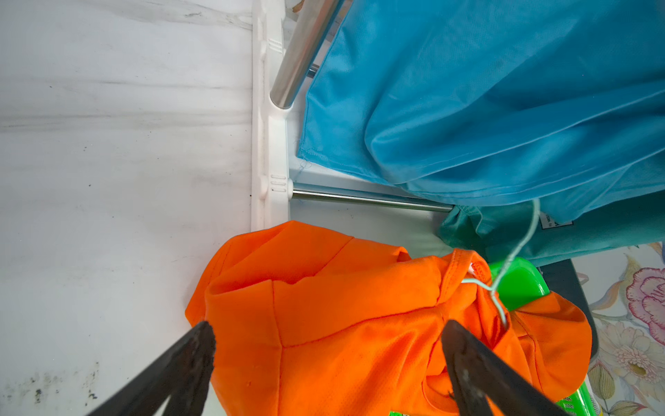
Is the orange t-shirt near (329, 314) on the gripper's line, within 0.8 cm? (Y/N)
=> N
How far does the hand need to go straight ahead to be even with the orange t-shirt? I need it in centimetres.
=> Roughly 2.5 cm.
